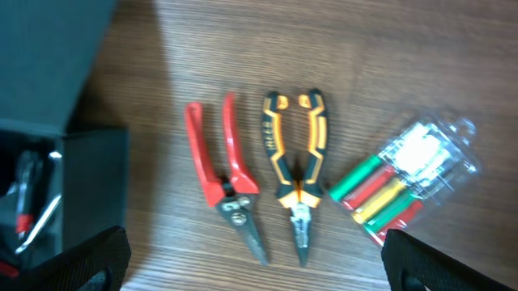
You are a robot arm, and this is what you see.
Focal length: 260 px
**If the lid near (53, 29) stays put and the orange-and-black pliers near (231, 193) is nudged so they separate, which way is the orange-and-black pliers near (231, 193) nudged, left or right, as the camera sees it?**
Right.

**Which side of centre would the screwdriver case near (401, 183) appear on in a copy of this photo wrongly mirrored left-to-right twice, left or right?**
Right.

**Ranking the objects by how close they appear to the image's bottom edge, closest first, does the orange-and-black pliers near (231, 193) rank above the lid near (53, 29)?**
Yes.

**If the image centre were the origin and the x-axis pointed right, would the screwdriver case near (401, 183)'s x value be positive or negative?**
Positive.

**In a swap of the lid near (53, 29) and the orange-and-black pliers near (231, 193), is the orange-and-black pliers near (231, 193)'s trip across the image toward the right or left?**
Left.

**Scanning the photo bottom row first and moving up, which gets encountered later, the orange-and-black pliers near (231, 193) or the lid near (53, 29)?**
The lid.

